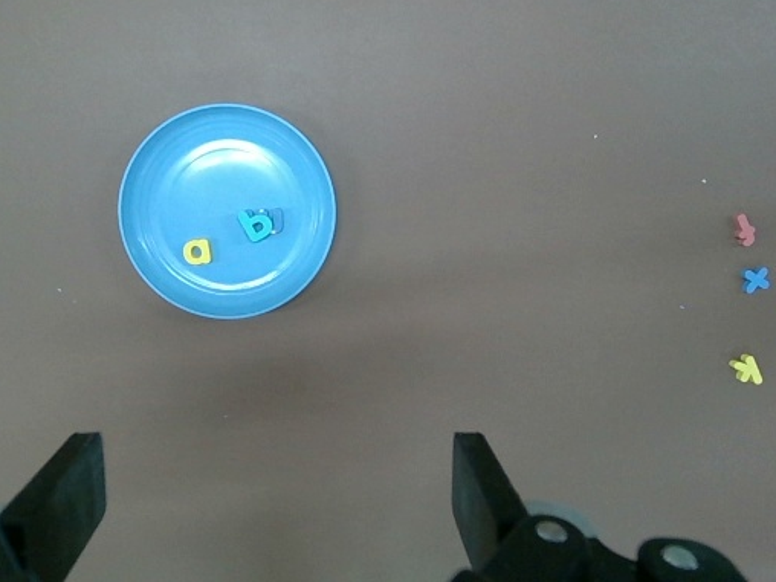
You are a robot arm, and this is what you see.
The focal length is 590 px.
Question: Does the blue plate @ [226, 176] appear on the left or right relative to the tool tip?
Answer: left

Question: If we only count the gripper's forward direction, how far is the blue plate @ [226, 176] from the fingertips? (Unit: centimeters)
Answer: around 39.6 centimeters

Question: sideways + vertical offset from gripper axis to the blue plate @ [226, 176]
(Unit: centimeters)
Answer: left: 7.5 centimeters; up: 7.0 centimeters

